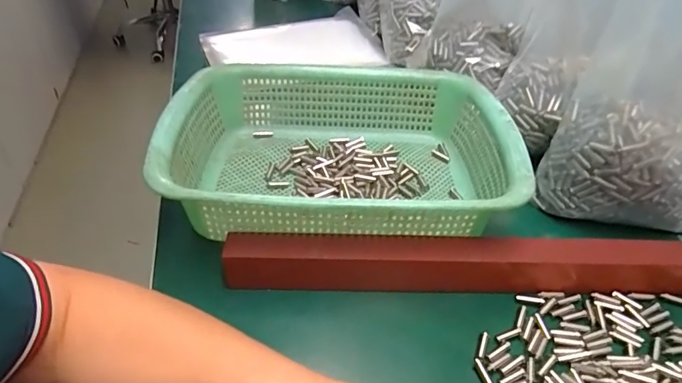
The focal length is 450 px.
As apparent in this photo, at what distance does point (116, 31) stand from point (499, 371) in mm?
2467

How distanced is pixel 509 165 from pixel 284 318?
218 mm

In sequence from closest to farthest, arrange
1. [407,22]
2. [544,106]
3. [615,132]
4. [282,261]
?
[282,261], [615,132], [544,106], [407,22]

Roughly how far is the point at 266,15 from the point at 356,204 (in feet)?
2.170

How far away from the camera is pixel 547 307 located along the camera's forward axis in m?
0.345

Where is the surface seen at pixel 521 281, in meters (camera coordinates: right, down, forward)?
(0.143, 0.071, 0.359)

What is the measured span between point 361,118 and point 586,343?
0.992ft

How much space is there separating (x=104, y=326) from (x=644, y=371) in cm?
34.2

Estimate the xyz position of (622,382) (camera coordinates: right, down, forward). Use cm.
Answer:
(18.3, 12.4, 29.4)

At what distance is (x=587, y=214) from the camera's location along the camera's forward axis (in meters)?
0.408

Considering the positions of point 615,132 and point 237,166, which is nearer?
point 615,132

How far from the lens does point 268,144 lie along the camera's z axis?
1.604 feet

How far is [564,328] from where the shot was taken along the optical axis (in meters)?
0.333

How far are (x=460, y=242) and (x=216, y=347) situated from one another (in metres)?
0.192

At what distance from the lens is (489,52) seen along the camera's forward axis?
52.7cm

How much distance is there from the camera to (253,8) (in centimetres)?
88.7

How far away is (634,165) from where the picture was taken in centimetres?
35.6

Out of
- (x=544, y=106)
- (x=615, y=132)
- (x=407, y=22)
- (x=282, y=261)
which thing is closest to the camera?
(x=282, y=261)

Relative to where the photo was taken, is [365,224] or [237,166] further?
[237,166]

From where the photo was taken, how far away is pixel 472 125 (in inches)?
17.72

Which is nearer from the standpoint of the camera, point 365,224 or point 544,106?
point 365,224

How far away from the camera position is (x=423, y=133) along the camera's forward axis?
19.95 inches

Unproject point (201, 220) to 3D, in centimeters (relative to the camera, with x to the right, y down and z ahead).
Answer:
(-10.6, 2.2, 34.4)
